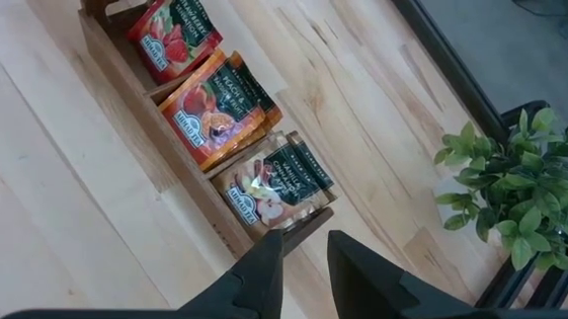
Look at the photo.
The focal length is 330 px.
(1) How far left or right, up or down, and forward or back must the fingertips move to reach the red strawberry tea sachet at pixel x=175, y=36 in cm? Count left and down and forward as positive.
Solution: [+9, -7, +20]
